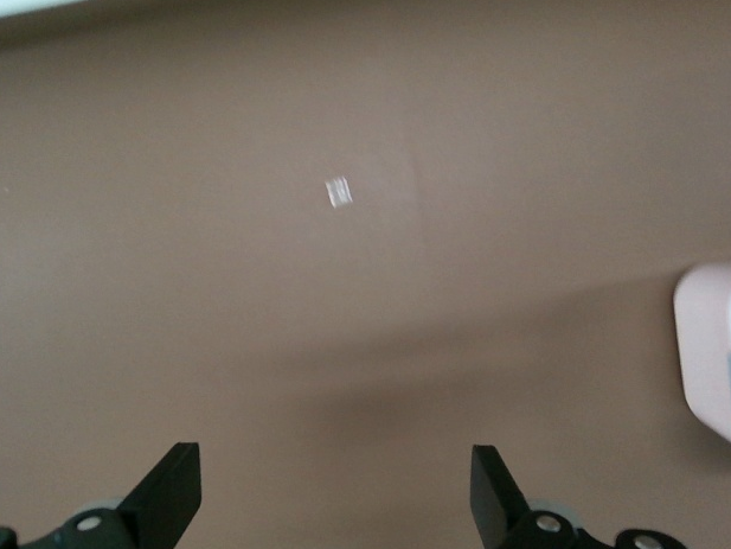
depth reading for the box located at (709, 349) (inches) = 17.2
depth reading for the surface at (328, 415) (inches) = 20.1
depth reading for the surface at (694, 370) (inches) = 18.4
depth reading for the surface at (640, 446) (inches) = 19.5
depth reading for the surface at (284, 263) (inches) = 19.4
